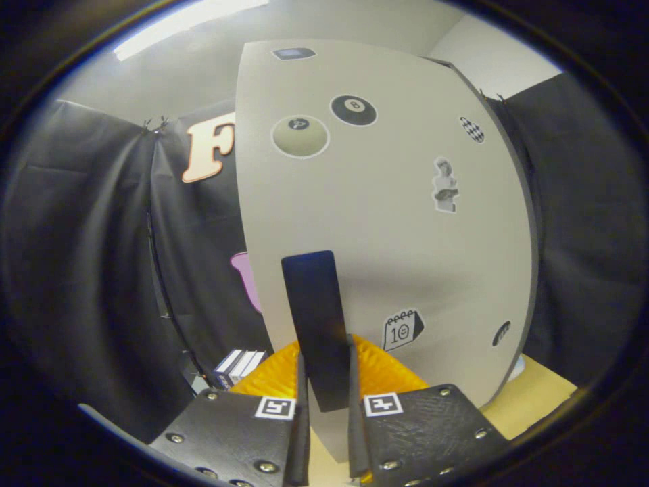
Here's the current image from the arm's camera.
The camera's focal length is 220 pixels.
**point (147, 299) further than 100 cm from cam
[a] Yes [b] No**
[b] No

**Depth of point (198, 366) from the viewer?
[a] 15.2 cm [b] 32.0 cm [c] 7.2 cm [d] 67.7 cm**
[d] 67.7 cm

**How distant is point (157, 150) from point (153, 223)?
[a] 24.7 cm [b] 39.8 cm [c] 15.3 cm**
[b] 39.8 cm

**Checking: how far is point (157, 150) from my camera right now?
[a] 40.8 cm [b] 69.5 cm**
[b] 69.5 cm

**I want to know how far point (202, 186) is from the camera.
[a] 69.7 cm [b] 35.6 cm**
[a] 69.7 cm

**Estimate how far point (147, 299) lies from point (202, 186) in the physical scene.
[a] 30.9 cm [b] 10.5 cm [c] 53.0 cm [d] 18.0 cm**
[c] 53.0 cm

